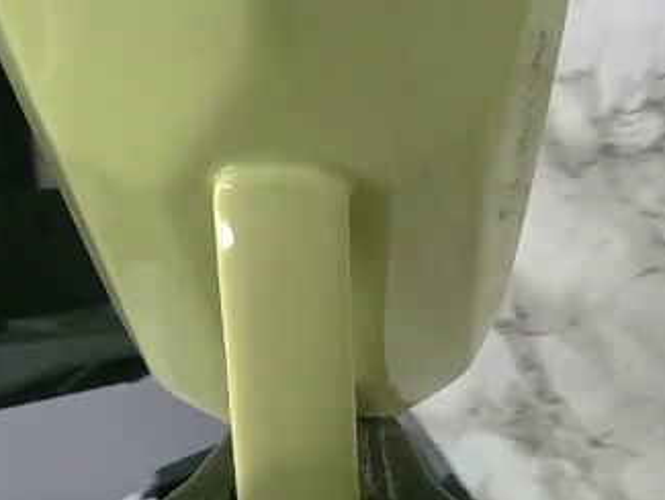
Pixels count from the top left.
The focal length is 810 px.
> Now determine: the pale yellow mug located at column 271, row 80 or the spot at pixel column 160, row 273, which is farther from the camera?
The spot at pixel column 160, row 273
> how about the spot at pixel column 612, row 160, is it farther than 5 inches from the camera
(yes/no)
Yes
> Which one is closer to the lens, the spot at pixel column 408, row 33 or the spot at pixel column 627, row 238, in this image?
The spot at pixel column 408, row 33
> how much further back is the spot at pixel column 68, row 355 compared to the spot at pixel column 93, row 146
4.0 inches
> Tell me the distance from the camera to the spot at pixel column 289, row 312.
3.6 inches
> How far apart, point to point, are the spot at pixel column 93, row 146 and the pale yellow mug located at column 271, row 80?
1.0 inches
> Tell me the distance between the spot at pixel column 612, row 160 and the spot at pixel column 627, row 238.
1.3 inches
